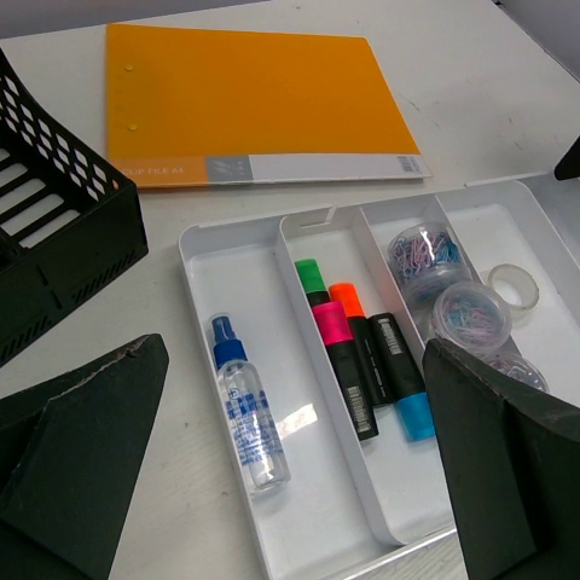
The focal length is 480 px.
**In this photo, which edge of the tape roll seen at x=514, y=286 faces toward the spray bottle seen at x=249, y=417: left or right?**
left

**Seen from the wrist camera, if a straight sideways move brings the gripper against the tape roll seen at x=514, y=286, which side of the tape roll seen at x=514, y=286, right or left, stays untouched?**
right

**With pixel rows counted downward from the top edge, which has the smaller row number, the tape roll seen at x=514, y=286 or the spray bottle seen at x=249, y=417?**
the tape roll

